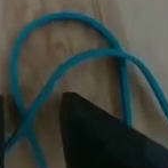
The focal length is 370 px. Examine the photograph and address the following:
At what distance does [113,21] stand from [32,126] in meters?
0.036

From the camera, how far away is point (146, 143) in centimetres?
7.9

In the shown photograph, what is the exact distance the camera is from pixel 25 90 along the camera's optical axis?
0.333ft

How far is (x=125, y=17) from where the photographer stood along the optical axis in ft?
0.339

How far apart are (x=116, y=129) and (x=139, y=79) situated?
0.084ft

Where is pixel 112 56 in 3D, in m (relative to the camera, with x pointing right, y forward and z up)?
(0.007, 0.104, 0.008)

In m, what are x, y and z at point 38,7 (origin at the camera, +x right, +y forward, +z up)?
(-0.012, 0.099, 0.021)

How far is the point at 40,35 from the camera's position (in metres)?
0.100

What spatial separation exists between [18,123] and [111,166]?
0.118ft

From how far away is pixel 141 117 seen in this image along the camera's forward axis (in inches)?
4.27

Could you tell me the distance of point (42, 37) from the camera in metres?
0.100

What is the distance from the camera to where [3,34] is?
0.322 ft

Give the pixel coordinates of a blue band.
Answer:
(73, 84)

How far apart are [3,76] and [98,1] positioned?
0.107 ft

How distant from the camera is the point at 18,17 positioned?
98 mm
